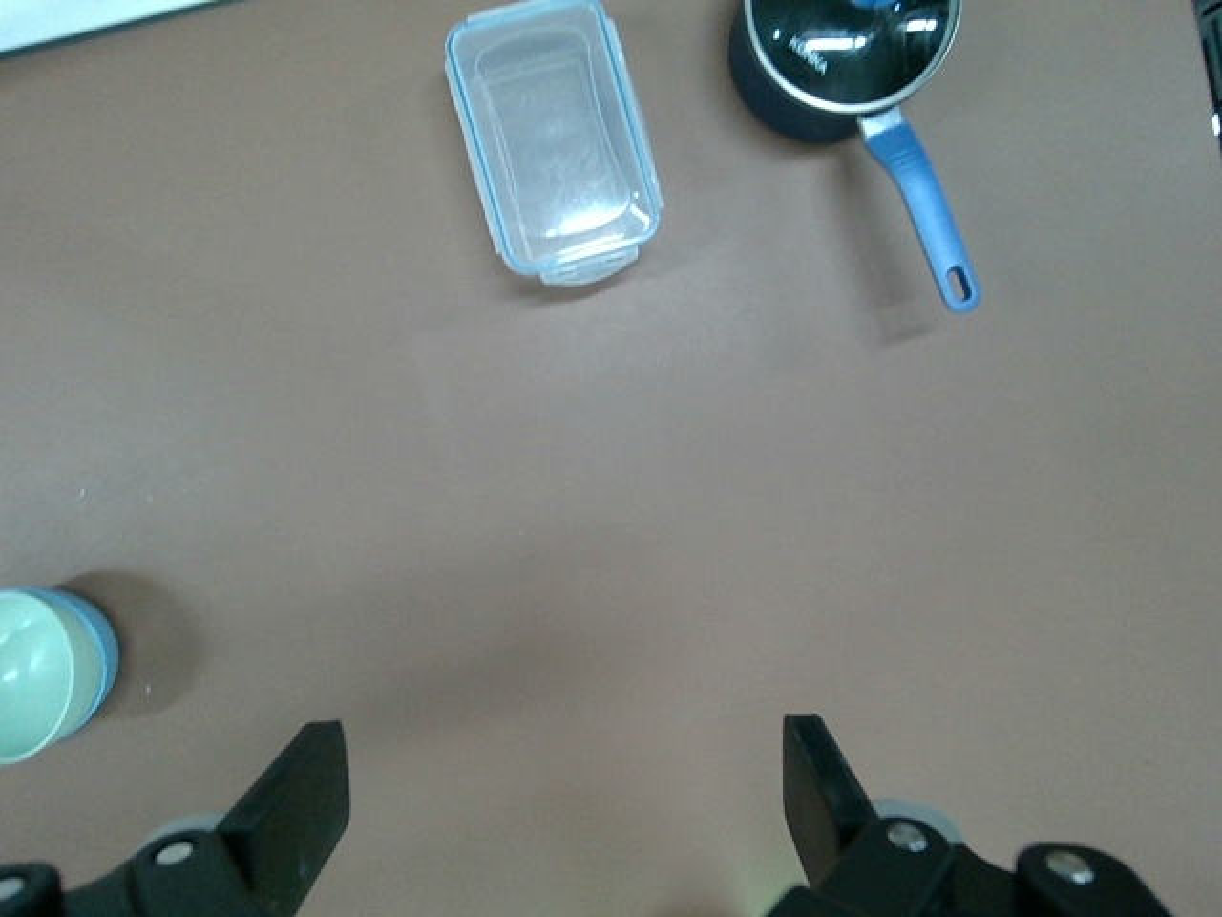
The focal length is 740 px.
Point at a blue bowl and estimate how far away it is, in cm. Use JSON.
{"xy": [105, 654], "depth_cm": 62.2}
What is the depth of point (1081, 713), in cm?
69.2
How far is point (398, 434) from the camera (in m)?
0.66
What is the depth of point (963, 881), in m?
0.10
